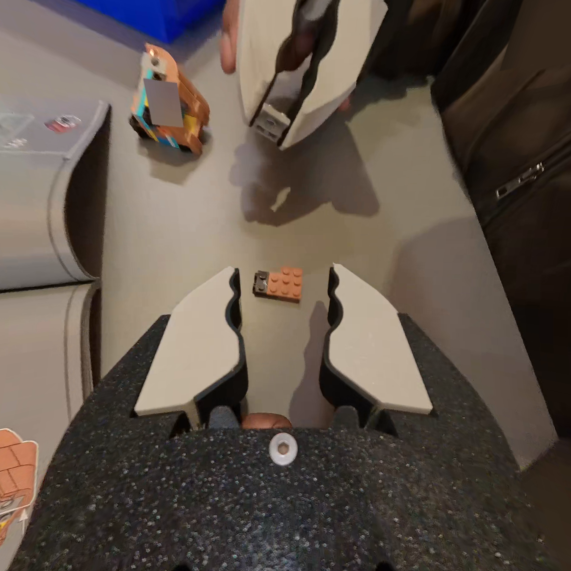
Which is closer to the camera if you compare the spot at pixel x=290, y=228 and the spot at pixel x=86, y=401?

spot at pixel x=86, y=401

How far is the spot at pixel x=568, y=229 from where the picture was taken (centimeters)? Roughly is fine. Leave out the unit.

18

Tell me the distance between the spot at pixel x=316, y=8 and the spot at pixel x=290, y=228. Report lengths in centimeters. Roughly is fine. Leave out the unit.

13

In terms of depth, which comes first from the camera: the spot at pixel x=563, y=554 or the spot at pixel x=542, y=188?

spot at pixel x=563, y=554

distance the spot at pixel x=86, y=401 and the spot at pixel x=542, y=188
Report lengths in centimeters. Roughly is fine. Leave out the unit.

30

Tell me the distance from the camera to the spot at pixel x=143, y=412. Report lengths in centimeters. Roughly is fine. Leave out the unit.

6

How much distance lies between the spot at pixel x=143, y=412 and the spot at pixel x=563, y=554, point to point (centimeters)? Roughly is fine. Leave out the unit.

23

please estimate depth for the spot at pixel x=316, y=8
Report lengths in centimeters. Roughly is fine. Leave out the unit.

15

